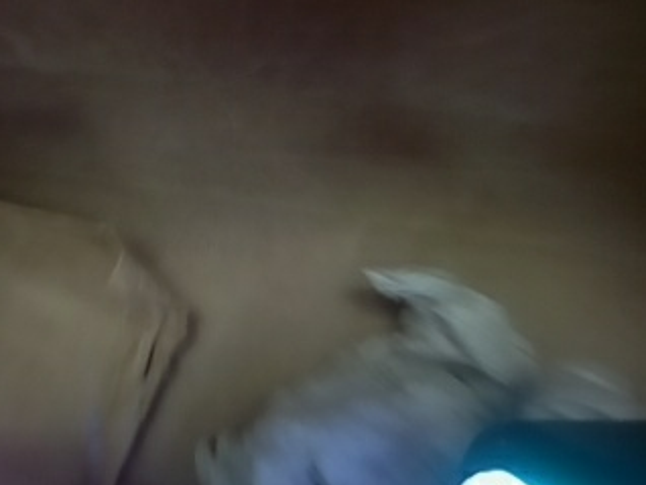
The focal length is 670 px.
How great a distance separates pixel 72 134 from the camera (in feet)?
0.365

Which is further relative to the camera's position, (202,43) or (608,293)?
(608,293)

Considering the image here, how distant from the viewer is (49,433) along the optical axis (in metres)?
0.111

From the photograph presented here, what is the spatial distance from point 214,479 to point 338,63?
0.074 metres

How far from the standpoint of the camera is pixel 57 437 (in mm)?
111

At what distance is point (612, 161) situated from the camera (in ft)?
0.412

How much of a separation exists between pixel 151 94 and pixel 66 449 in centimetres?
6.4

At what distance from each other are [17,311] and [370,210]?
0.065 meters

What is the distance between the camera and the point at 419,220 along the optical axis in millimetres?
124

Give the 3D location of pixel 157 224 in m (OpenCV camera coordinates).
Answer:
(-0.029, -0.003, 0.116)

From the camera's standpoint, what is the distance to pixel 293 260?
0.121 meters

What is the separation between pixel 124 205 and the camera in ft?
0.376

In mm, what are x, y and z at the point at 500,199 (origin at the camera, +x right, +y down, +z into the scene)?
(31, -7, 126)

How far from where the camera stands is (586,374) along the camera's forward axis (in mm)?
130

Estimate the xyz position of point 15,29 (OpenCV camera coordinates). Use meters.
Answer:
(-0.046, -0.033, 0.094)

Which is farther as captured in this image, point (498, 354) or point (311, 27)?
point (498, 354)

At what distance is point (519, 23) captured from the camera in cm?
10.2

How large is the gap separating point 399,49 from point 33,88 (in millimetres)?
60

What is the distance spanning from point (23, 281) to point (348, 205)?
0.059 metres
